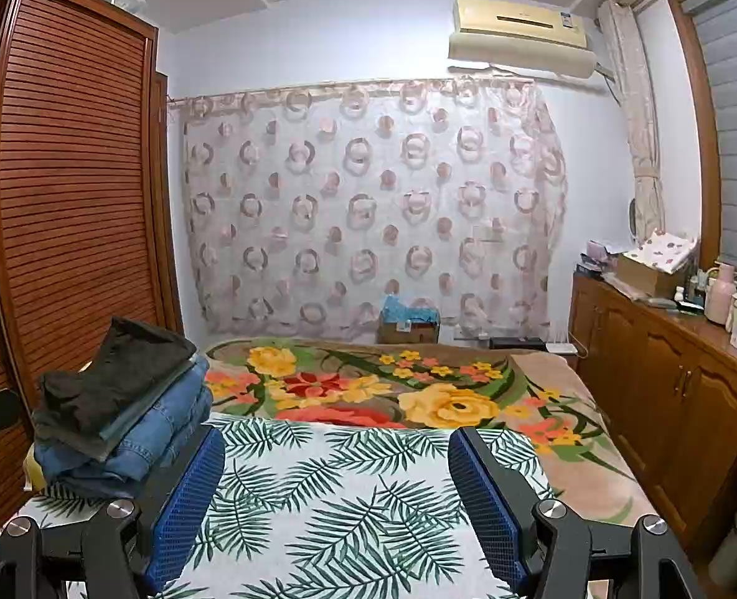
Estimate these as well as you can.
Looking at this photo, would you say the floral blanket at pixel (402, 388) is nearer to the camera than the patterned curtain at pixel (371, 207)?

Yes.

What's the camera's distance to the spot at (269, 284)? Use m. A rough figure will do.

Approx. 2.32 meters.

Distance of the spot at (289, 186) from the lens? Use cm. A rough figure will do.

Approx. 219 centimeters.

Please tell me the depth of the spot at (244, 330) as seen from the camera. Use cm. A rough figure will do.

Approx. 239 centimeters.

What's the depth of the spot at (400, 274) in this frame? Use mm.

Approx. 2238 millimeters.

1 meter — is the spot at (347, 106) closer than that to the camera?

No.

